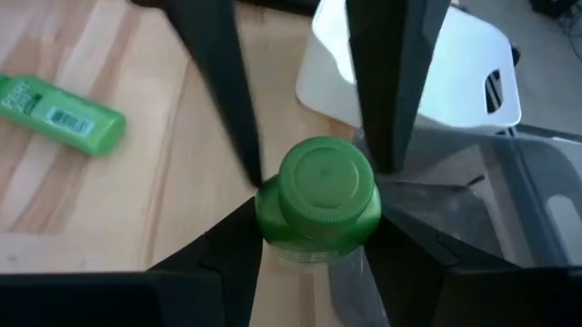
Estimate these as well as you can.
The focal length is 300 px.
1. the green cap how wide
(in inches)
1.0 in.
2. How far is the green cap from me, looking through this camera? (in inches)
3.0 in.
